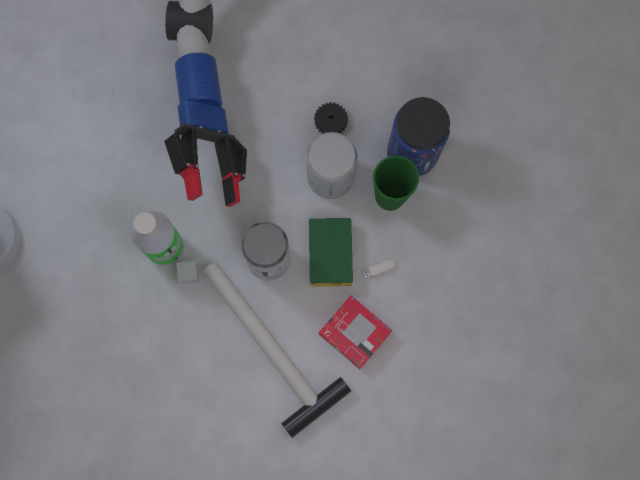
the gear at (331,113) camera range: 1.40 metres
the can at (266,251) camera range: 1.25 metres
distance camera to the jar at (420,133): 1.26 metres
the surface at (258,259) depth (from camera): 1.24 metres
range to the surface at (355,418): 1.32 metres
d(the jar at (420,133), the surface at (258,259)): 0.29 metres
